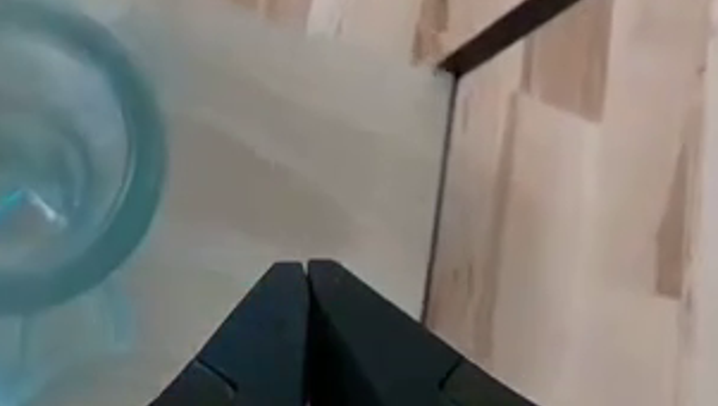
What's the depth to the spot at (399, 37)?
12.3 inches
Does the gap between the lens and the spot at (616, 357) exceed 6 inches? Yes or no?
Yes
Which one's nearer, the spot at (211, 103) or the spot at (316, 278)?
The spot at (316, 278)
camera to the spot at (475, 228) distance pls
12.0 inches
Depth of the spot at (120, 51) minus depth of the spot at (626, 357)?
-3.9 inches
